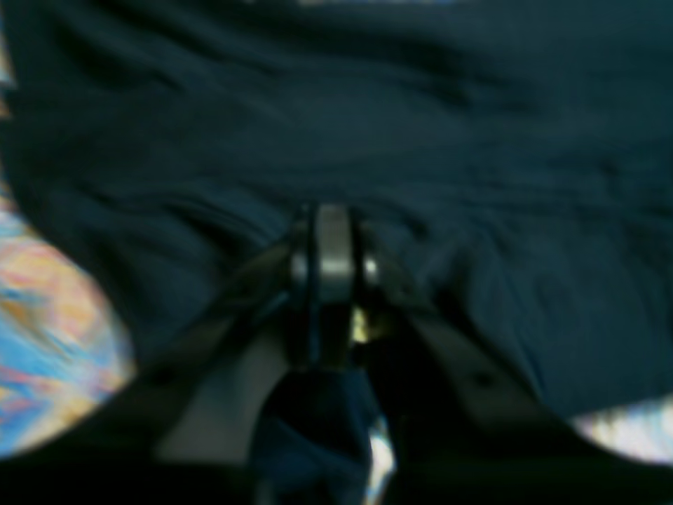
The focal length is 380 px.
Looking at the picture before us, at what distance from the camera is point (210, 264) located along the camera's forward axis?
0.653 ft

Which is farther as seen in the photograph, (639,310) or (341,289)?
(639,310)

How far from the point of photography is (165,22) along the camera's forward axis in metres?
0.210

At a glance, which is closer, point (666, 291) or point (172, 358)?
point (172, 358)

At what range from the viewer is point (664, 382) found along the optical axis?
0.220 metres

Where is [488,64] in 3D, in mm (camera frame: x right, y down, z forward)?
(87, -108, 220)

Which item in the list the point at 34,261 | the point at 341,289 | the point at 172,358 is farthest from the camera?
the point at 34,261

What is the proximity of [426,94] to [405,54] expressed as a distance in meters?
0.026

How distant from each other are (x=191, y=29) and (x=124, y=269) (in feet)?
0.451

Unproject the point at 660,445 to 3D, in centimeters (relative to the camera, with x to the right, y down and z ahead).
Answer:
(18.6, 11.1, 21.8)

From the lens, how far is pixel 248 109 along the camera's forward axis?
0.210 m

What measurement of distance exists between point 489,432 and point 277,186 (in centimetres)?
17.3

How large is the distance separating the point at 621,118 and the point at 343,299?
0.230 m

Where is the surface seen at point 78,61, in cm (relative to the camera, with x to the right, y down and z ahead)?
(-14.1, -10.4, 20.4)

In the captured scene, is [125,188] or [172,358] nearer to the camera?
[172,358]

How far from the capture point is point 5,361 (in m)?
0.189

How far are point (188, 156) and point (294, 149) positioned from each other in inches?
2.23

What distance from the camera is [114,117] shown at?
203 mm

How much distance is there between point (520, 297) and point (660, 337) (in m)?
0.089

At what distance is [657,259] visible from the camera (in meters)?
0.223

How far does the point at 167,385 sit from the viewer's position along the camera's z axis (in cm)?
6.1

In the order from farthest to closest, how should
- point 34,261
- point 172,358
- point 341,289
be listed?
1. point 34,261
2. point 341,289
3. point 172,358

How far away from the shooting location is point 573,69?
22.5cm
